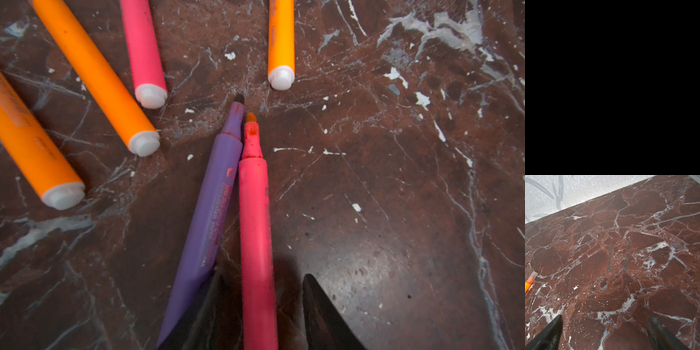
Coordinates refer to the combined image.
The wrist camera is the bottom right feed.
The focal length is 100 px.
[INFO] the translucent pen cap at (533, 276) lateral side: left
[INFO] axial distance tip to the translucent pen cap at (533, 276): 19.4 cm
